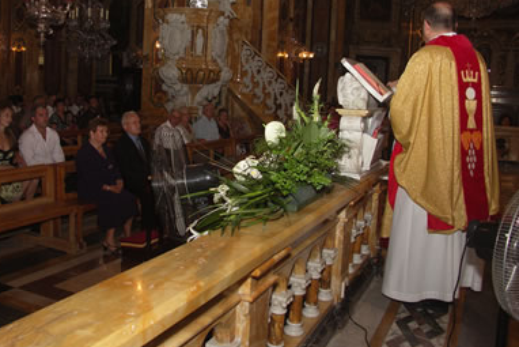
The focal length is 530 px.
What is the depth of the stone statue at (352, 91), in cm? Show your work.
Endpoints: (348, 72), (348, 109)
True size ≈ 27.9 cm
Size in pixels = 109 - 72 = 37 px
Distance = focal length · true size / size in pixels = 530 · 27.9 / 37 = 399.6 cm
